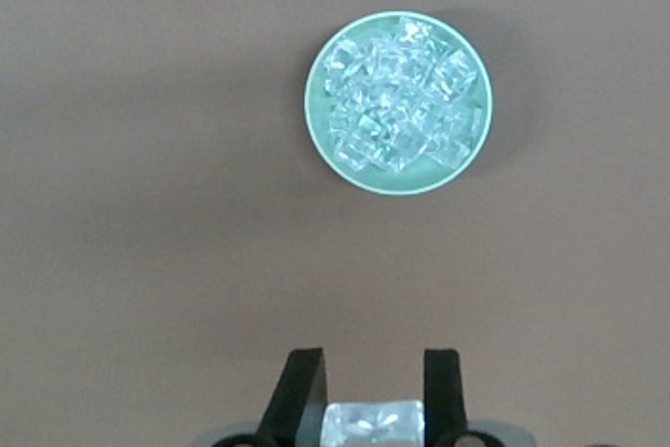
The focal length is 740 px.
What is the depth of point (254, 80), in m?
0.58
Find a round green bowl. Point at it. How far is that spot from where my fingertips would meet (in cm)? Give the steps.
Where the fingertips would meet: at (372, 389), depth ≈ 16.4 cm
Round green bowl: at (423, 175), depth ≈ 54.9 cm
Ahead = object depth - fingertip depth = 54.9 - 16.4 = 38.5 cm
Right of the fingertips ≈ 1.3 cm
Down from the fingertips ≈ -1.9 cm
Distance = √(ahead² + right² + down²) = √(38.5² + 1.3² + (-1.9)²) = 38.6 cm
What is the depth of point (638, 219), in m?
0.60
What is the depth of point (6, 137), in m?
0.59
